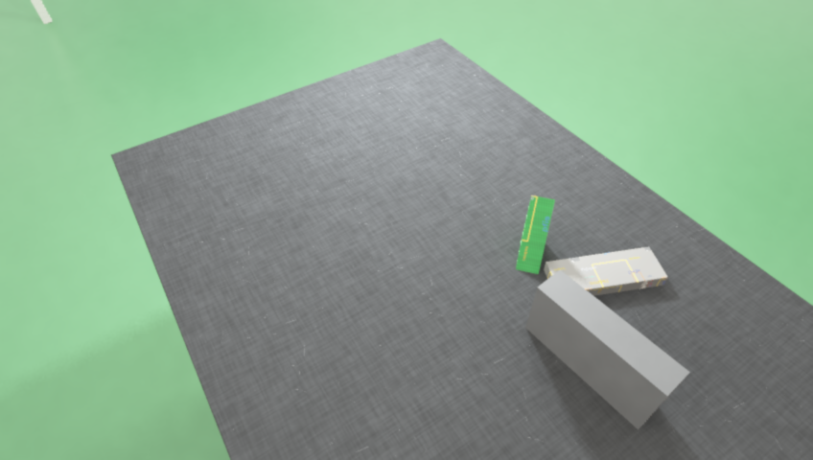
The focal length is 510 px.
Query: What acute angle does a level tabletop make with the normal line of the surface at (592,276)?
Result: ~90°
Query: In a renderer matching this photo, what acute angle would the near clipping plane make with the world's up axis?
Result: ~49°
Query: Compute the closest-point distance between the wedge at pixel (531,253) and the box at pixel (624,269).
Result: ~0.8 centimetres
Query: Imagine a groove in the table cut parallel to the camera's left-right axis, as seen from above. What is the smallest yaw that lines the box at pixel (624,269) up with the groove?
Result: ~9°
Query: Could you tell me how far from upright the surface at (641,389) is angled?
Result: ~0°
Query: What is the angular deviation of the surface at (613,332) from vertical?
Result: ~90°
